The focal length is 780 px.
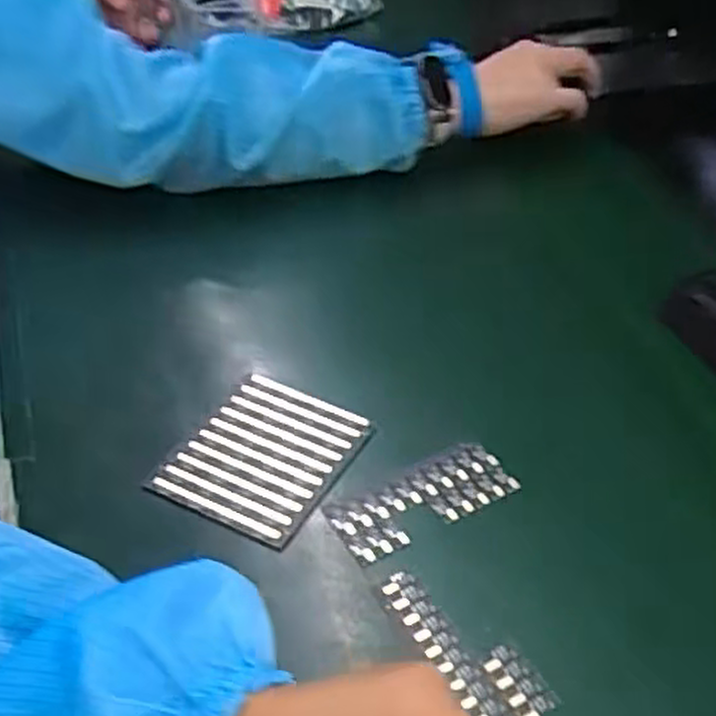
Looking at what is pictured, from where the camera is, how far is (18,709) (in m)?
0.265

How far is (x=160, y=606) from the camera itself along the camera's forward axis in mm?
276

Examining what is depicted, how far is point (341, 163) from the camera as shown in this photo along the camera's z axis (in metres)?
0.636

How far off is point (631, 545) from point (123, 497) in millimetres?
292

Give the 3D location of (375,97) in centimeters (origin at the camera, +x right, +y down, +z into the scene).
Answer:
(1.8, -17.0, 61.9)

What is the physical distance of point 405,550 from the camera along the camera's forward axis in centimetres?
38.9

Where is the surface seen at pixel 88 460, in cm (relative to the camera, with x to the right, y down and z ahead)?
(-15.3, 6.6, 46.8)

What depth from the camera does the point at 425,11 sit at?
117.8cm

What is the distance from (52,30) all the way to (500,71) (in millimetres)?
315

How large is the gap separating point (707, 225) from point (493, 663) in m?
0.388

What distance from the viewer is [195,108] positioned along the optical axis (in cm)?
60.3

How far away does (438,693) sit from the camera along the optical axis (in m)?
0.243

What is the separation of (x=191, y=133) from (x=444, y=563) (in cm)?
35.9

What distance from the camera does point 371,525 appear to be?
401mm

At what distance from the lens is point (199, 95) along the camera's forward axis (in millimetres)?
601

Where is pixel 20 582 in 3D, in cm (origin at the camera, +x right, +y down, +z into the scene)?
(-12.8, 9.0, 30.1)
